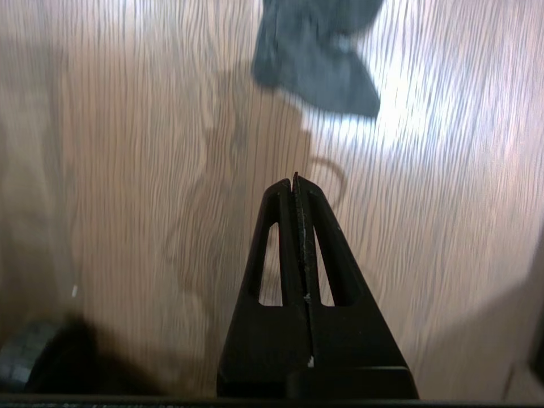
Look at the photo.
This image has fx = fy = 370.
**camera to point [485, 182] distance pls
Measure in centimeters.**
roughly 42.4 cm

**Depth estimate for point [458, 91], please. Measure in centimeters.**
roughly 40.4 cm

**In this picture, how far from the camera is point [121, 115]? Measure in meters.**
roughly 0.443 m

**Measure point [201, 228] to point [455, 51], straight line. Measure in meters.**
roughly 0.358 m

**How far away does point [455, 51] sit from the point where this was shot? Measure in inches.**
roughly 15.5 in

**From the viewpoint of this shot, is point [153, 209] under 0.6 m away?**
yes

